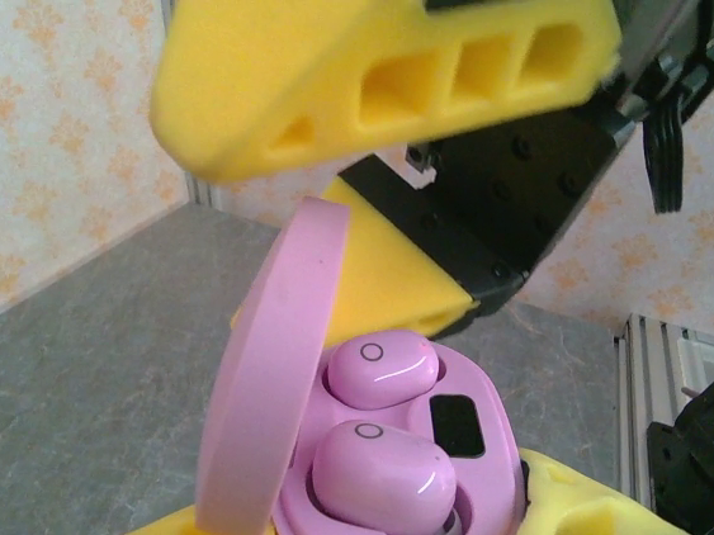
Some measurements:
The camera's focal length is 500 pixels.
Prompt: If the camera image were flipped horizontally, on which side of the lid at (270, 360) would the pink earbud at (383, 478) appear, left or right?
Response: left

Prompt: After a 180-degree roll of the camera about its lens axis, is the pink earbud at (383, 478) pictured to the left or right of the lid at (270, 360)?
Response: left

